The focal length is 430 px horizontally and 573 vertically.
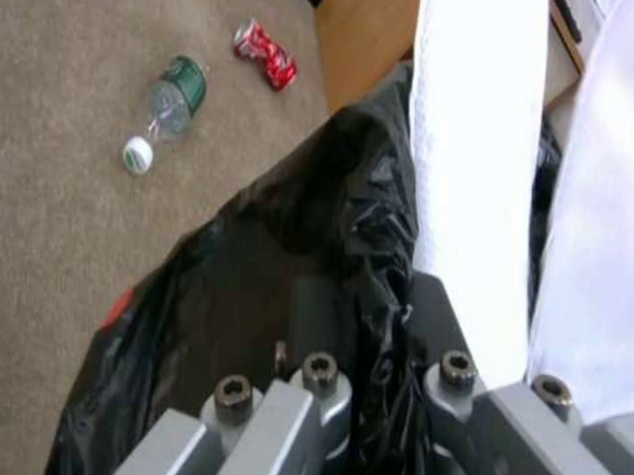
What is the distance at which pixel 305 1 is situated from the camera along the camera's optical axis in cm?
101.3

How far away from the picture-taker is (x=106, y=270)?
0.501 metres

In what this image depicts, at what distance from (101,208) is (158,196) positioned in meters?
0.081

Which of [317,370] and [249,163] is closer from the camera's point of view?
[317,370]

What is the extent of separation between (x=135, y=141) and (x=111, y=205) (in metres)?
0.066

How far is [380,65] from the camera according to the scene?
0.890 meters

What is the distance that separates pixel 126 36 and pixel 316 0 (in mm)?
576

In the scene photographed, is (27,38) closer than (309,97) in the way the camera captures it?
Yes

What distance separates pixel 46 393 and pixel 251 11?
0.629m

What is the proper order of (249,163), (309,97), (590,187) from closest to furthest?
1. (590,187)
2. (249,163)
3. (309,97)

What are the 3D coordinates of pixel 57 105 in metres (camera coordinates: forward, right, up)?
(0.510, -0.304, 0.115)

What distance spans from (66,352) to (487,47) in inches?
17.90

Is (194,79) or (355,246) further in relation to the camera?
(194,79)

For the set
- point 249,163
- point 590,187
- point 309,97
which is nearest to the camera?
point 590,187

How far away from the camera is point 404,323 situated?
102 millimetres

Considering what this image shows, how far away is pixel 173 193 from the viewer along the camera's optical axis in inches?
23.87

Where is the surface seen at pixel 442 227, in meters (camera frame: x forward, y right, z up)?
(0.130, 0.038, 0.002)

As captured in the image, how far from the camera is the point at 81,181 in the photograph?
0.511m

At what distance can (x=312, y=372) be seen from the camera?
0.087 meters

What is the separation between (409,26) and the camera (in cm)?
86.0

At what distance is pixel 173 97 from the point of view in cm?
57.9

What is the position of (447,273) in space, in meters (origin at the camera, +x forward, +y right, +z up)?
(0.132, 0.040, -0.008)

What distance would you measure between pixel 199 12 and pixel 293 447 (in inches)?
29.78
